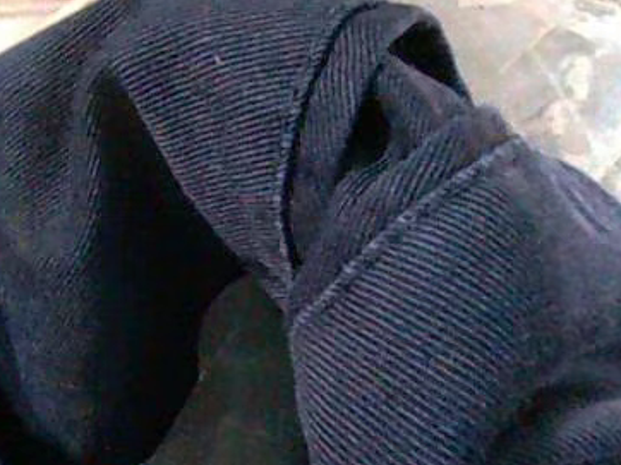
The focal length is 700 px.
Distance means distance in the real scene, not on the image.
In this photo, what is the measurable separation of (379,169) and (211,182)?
1.9cm

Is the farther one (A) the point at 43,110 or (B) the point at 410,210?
(A) the point at 43,110

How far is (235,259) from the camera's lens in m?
0.080

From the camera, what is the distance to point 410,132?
66mm

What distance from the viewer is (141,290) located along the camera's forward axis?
0.272ft

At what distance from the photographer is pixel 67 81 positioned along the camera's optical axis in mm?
82

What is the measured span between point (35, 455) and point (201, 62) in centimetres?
5.3

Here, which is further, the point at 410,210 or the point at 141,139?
the point at 141,139

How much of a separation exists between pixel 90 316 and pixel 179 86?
2.9 cm

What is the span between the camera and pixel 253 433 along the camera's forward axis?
0.060m

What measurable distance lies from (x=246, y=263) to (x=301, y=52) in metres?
0.023

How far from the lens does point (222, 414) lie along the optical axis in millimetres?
63

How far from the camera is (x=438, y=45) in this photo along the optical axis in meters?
0.078

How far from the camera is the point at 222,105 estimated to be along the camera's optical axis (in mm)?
73

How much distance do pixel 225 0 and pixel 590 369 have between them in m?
0.053

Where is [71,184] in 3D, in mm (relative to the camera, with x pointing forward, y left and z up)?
(80, 28, 6)

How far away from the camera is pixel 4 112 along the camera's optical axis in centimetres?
8.2

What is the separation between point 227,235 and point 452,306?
0.027 m

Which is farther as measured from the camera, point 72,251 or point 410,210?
point 72,251

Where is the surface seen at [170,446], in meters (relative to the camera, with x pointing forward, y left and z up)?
(0.064, 0.013, -0.020)

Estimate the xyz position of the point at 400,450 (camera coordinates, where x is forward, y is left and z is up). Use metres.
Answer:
(0.053, -0.007, -0.017)
